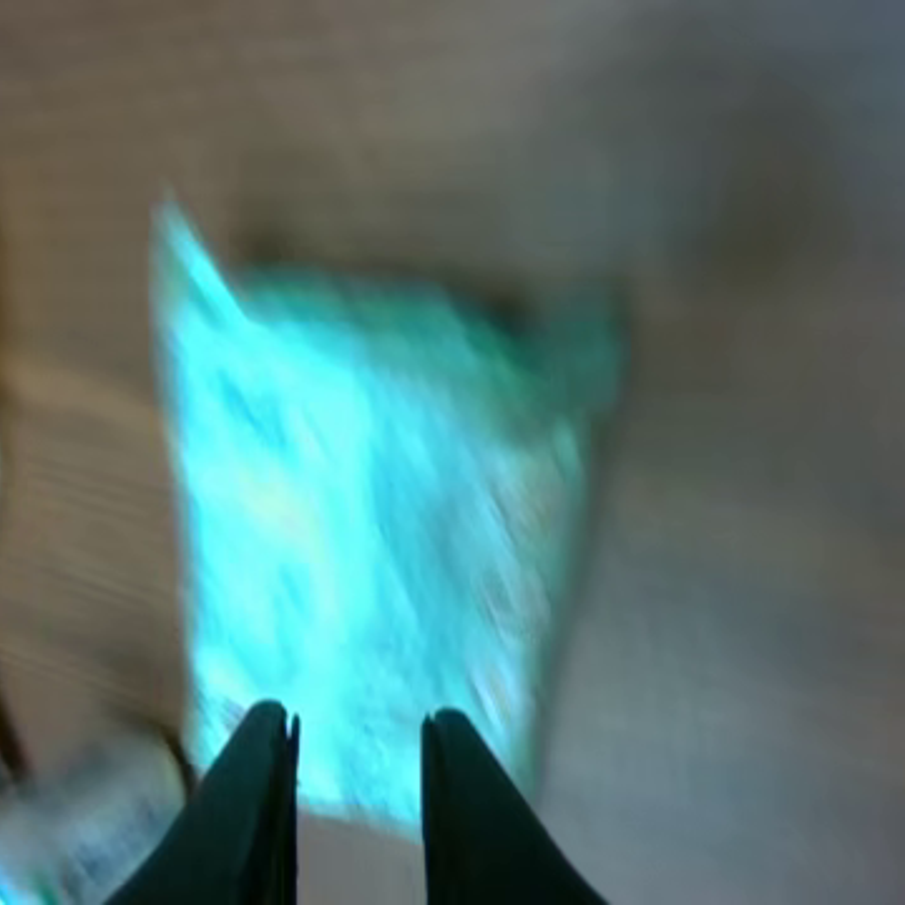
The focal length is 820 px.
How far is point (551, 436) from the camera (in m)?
0.146
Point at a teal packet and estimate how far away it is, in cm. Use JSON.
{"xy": [385, 418], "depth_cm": 14.9}
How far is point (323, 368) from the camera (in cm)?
15.1
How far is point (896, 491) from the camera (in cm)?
13.2
